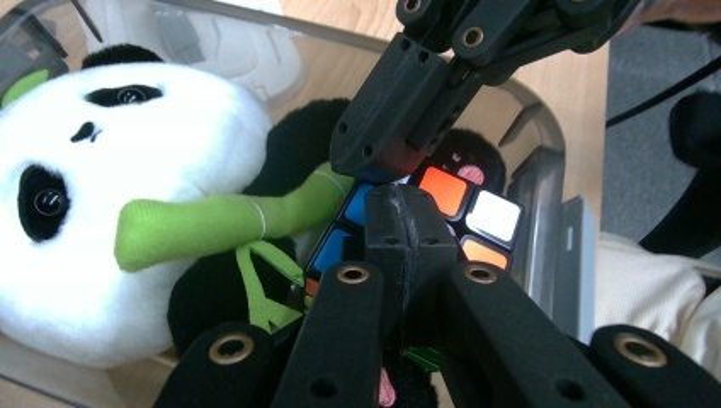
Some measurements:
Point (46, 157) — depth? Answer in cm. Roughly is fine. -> roughly 13 centimeters
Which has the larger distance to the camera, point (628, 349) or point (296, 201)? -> point (296, 201)
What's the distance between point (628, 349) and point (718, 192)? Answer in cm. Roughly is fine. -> roughly 42 centimeters
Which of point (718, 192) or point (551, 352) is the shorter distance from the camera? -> point (551, 352)
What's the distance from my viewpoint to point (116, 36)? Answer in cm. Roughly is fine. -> roughly 18 centimeters
